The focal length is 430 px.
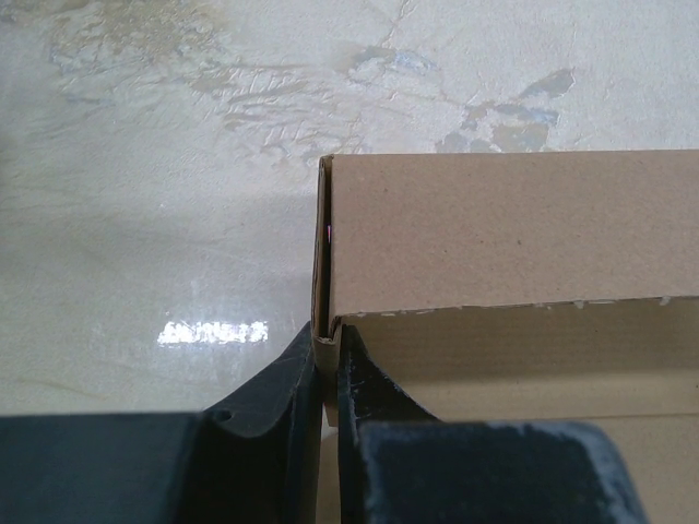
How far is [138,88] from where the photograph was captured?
216mm

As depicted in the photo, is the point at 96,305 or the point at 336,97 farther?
the point at 336,97

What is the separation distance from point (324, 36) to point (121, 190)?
0.433ft

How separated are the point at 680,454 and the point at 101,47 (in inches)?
13.01

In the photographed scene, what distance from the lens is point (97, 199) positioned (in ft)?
0.651

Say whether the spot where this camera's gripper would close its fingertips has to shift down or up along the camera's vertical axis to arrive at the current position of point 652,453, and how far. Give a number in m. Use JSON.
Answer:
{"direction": "down", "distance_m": 0.050}

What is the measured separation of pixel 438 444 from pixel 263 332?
6.24 inches

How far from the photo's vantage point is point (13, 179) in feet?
0.656

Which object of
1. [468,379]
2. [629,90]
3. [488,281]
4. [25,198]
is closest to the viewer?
[488,281]

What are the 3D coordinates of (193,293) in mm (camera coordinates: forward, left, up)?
(187, 72, -12)

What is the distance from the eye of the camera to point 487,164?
4.27 inches

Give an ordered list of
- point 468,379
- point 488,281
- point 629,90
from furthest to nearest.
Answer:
point 629,90 > point 468,379 > point 488,281

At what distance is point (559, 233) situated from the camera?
9.6 centimetres

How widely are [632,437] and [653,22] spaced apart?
0.736 ft

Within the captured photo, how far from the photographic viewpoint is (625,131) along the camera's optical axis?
0.217 m

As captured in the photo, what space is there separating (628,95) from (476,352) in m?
0.165

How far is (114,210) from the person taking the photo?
0.197 m

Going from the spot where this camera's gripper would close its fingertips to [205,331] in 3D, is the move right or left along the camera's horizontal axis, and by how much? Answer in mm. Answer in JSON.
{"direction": "left", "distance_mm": 57}

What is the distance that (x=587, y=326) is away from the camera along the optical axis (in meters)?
0.174

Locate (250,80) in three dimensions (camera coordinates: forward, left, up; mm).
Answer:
(219, 55, 96)

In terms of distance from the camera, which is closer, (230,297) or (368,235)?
(368,235)

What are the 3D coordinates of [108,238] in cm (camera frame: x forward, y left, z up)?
(19.3, 11.3, 1.2)

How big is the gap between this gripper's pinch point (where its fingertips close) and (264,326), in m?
0.047

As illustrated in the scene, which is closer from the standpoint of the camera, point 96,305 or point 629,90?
point 96,305

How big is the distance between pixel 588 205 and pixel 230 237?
147mm

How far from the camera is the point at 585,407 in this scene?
174 millimetres

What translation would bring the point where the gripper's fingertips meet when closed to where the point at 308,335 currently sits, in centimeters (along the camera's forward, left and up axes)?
(-1.7, 0.7, 0.3)
